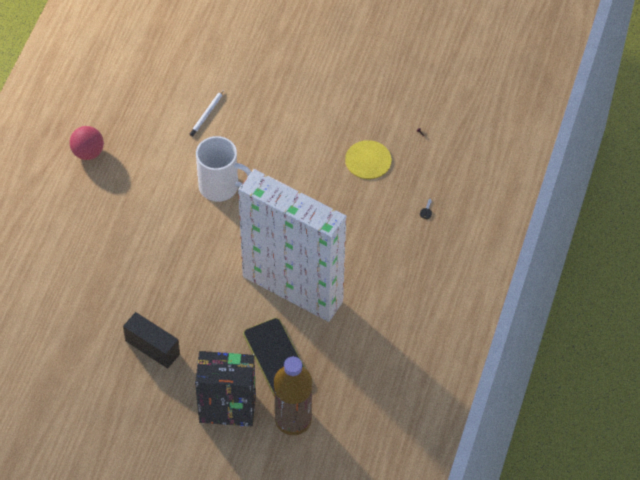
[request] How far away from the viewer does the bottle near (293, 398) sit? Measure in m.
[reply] Around 3.27m
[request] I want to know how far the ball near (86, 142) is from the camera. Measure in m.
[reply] Around 3.65m
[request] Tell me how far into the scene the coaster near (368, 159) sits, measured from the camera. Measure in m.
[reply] Around 3.71m
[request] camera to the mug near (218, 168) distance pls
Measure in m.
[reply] Around 3.57m
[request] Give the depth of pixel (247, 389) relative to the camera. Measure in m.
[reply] Around 3.28m
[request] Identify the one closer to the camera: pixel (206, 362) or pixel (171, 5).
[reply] Pixel (206, 362)
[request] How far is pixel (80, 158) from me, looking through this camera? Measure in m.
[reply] Around 3.68m
